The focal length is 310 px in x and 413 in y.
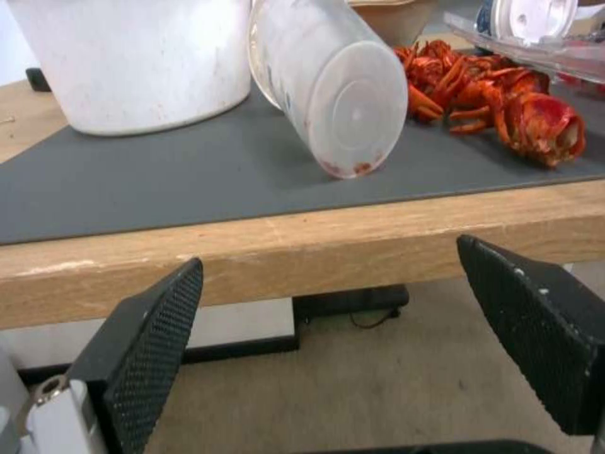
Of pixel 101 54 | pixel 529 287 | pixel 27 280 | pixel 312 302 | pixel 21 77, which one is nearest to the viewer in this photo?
pixel 529 287

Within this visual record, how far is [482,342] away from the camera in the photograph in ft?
3.53

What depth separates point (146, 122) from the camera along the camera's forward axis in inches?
10.34

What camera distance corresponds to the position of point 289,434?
89.9 cm

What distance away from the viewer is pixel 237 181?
18.7 cm

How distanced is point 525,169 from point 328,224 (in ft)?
0.38

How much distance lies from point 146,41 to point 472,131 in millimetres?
246

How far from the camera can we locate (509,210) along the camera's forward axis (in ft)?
0.47

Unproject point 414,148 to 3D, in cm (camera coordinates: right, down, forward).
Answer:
(7.4, -4.1, 20.2)

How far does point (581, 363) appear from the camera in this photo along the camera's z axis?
6.7 cm

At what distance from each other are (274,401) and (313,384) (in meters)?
0.13

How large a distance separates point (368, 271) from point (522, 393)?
1093mm

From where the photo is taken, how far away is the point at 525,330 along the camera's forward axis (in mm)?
84

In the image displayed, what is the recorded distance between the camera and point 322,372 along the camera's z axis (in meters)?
1.03

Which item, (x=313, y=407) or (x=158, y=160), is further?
(x=313, y=407)

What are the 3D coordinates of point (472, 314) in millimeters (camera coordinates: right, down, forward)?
(653, 236, 1167)

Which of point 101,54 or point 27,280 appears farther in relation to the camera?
point 101,54
